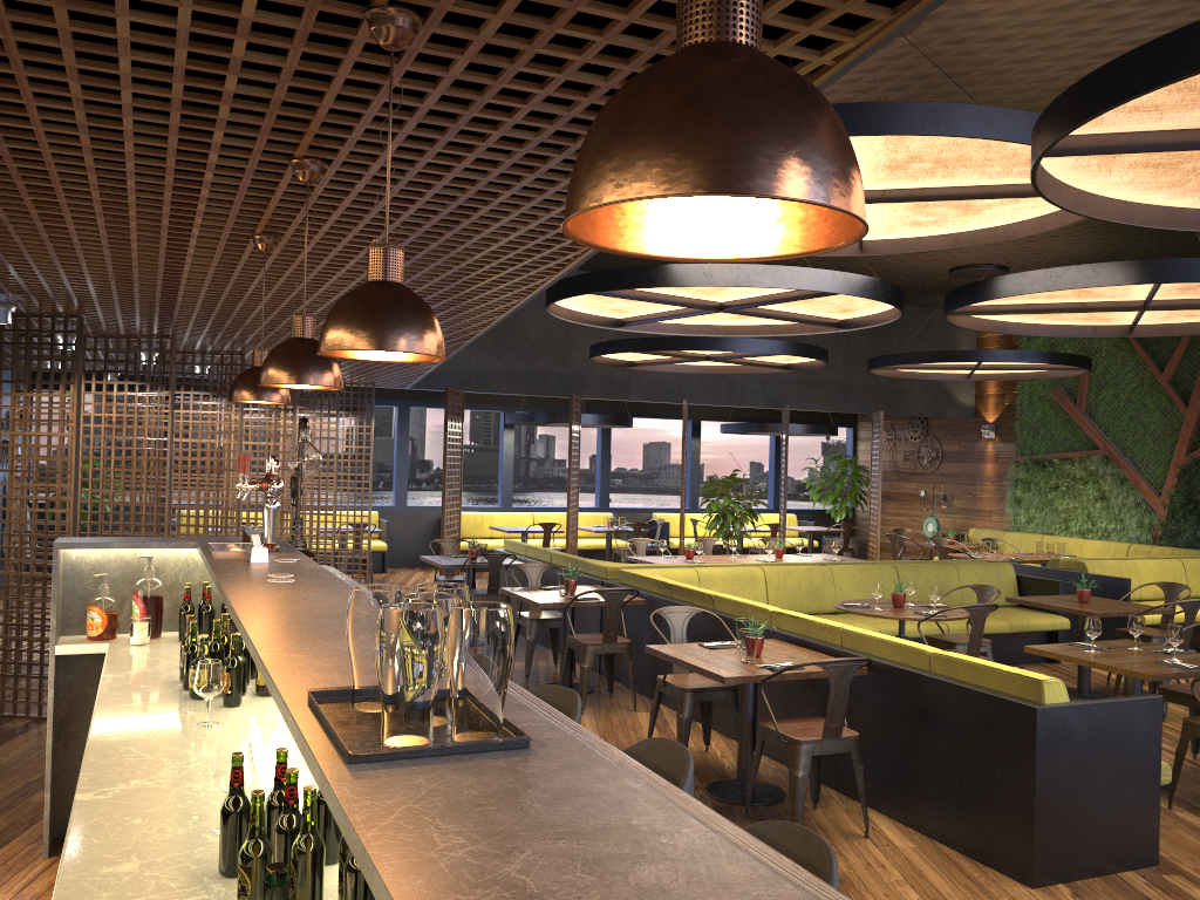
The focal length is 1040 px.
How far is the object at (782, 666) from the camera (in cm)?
552.5
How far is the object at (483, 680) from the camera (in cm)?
161.8
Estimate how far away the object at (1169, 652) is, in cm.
636.0
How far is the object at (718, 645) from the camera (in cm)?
612.2
